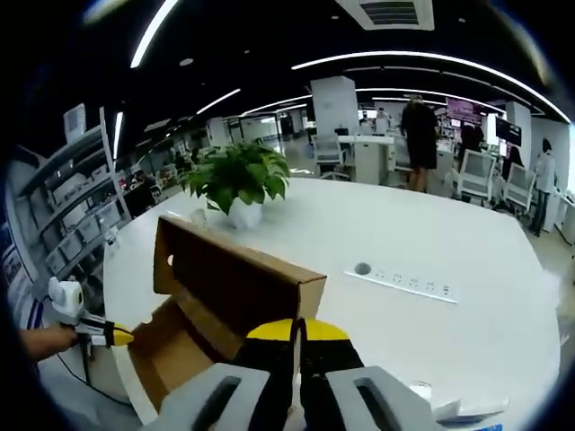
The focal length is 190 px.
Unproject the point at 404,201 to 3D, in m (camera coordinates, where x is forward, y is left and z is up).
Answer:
(0.698, -0.456, 0.121)

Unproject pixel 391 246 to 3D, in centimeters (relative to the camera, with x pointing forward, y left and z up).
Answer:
(48.1, -26.5, -4.5)

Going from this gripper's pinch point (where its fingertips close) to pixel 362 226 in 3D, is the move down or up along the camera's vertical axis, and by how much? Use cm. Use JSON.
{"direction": "up", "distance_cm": 6.7}

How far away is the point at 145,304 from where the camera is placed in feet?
1.284

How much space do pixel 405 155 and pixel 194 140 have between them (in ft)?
19.733

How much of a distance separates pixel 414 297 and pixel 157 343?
55.0 cm

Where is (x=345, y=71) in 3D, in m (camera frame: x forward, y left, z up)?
(3.870, -1.414, 4.543)

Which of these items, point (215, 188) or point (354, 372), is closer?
point (354, 372)

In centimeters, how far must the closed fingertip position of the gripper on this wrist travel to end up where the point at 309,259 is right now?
36.5

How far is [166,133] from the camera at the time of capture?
14.865 feet

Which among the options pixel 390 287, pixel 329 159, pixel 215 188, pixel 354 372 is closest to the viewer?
pixel 354 372

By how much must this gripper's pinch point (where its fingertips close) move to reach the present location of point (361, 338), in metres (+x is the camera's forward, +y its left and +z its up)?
(0.156, -0.105, -0.135)

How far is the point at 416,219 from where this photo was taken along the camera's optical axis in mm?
572

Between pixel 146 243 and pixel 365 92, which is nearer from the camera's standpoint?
pixel 146 243

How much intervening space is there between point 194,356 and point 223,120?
6.685 m

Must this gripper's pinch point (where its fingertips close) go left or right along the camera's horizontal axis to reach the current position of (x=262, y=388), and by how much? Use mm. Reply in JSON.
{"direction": "left", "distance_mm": 22}

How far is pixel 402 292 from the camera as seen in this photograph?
0.348 metres

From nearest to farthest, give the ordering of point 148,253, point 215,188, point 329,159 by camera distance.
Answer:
1. point 215,188
2. point 148,253
3. point 329,159

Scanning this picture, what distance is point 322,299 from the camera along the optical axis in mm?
376

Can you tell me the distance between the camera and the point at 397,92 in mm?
4249

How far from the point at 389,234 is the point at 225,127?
6.500 meters

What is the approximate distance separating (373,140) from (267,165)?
2.755 metres

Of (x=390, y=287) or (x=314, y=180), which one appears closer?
(x=390, y=287)

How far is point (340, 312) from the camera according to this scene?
1.114 feet

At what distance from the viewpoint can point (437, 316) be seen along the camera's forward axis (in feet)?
0.891

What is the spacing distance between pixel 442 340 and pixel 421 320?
0.214ft

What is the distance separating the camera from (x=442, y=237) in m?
0.464
